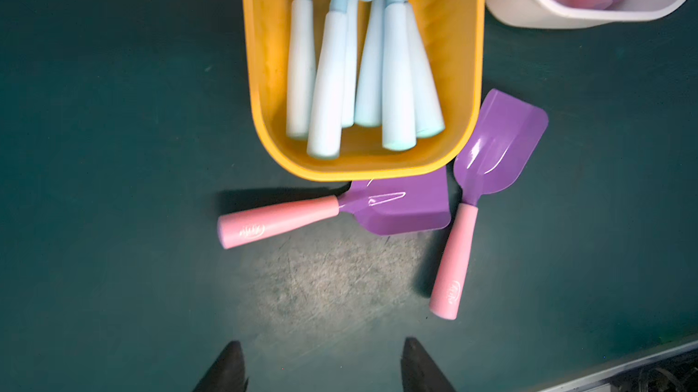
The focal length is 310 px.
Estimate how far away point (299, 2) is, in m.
0.25
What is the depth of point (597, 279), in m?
0.35
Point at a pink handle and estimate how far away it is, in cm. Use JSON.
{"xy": [243, 227], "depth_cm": 24.8}
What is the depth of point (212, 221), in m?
0.27
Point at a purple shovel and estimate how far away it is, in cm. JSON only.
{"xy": [511, 125], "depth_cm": 29.2}
